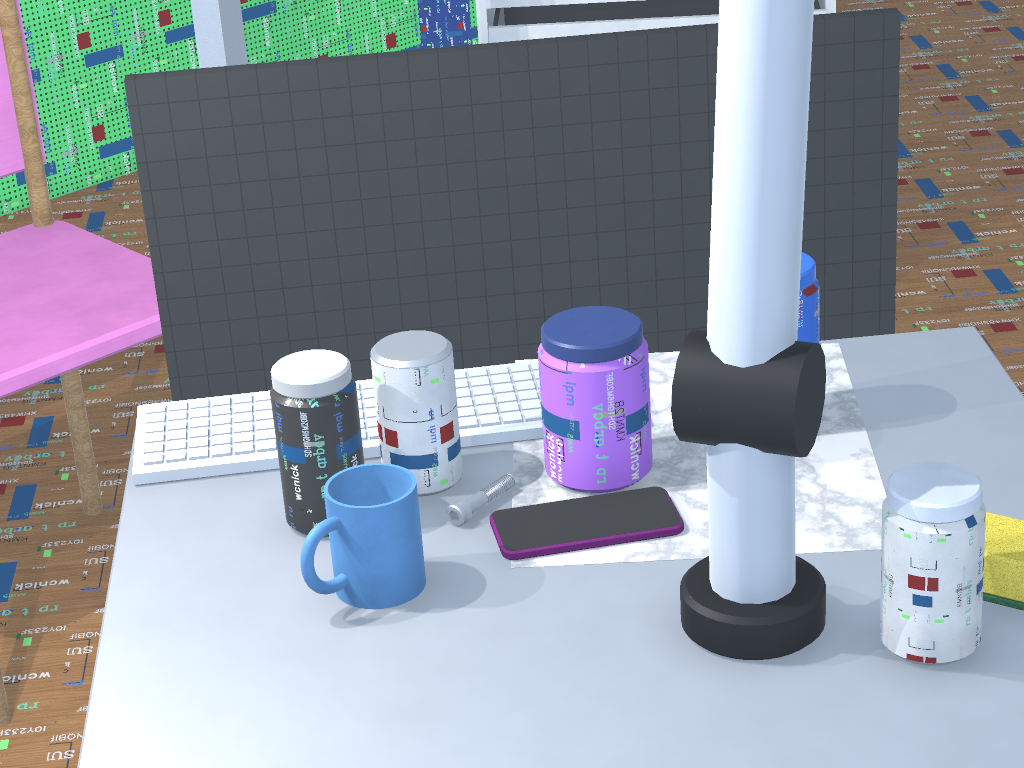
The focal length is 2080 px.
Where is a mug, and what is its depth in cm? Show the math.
Location: (370, 537)
Opposite edges: (353, 466), (366, 608)
Size in the image = √((366 - 353)² + (608 - 466)²) = 143 px
Physical size ≈ 10.7 cm
Distance = focal length · physical size / size in the image = 2080 · 10.7 / 143 = 155.6 cm
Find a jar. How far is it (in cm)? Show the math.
Location: (595, 399)
Opposite edges: (591, 306), (598, 492)
Size in the image = √((598 - 591)² + (492 - 306)²) = 186 px
Physical size ≈ 15.0 cm
Distance = focal length · physical size / size in the image = 2080 · 15.0 / 186 = 167.7 cm
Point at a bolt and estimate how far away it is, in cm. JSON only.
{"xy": [478, 500], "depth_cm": 165.3}
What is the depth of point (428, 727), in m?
1.402
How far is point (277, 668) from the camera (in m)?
1.479
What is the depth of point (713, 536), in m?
1.448
